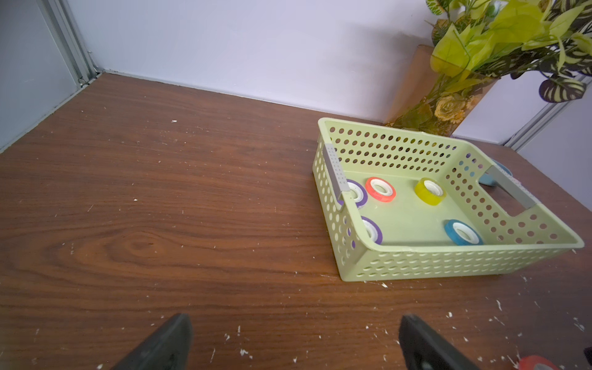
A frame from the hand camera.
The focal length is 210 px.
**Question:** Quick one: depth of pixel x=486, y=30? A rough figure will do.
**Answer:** 339mm

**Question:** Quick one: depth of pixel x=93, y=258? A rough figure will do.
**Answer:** 201mm

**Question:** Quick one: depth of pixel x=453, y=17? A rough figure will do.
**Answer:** 368mm

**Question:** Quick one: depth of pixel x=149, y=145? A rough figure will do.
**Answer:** 321mm

